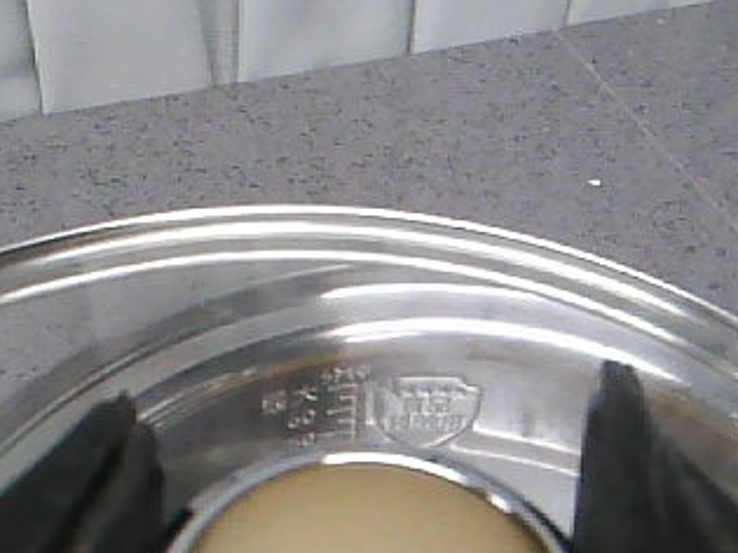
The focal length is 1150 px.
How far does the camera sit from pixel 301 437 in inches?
7.36

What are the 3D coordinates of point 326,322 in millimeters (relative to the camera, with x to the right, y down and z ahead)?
(-7, 8, 195)

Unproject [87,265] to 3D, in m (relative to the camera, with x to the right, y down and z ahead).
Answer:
(-0.047, -0.002, 0.193)

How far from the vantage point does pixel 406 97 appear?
569 mm

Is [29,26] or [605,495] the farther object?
[29,26]

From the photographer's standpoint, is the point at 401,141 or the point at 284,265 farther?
the point at 401,141

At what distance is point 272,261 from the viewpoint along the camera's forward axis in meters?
0.198

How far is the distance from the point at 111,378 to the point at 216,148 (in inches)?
13.70

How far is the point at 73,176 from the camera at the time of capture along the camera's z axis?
20.02 inches

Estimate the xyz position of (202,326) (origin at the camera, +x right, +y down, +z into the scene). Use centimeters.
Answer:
(-2.8, 0.8, 19.5)

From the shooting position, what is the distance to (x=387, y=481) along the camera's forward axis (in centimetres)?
10.5

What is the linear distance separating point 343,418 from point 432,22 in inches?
17.13

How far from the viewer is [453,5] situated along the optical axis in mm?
591

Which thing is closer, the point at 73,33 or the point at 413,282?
the point at 413,282

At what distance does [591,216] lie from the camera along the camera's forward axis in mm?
508

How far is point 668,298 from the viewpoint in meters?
0.189

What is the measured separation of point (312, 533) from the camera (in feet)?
0.332

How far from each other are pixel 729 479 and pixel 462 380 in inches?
1.75

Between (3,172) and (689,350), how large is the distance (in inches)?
15.39

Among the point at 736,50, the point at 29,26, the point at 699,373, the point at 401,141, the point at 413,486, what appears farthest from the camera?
the point at 736,50

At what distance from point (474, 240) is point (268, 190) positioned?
32.0 cm

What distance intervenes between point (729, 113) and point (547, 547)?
20.14 inches

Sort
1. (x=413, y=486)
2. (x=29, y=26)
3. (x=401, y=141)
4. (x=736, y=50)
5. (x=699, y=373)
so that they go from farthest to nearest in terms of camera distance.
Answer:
(x=736, y=50) > (x=401, y=141) > (x=29, y=26) > (x=699, y=373) > (x=413, y=486)
